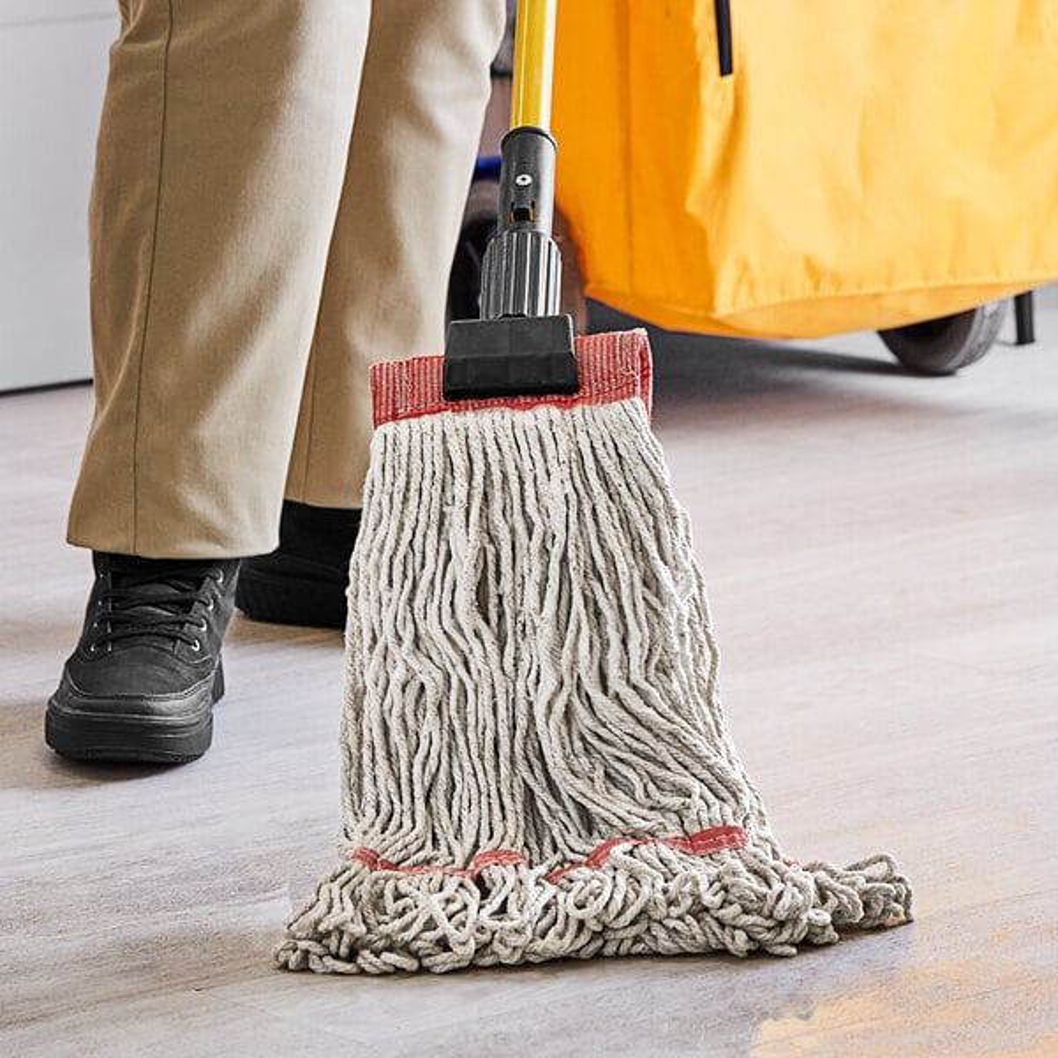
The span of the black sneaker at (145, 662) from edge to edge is 0.1 m.
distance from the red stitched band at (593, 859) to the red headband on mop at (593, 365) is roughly 0.3 m
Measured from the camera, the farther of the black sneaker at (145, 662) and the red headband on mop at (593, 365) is the black sneaker.
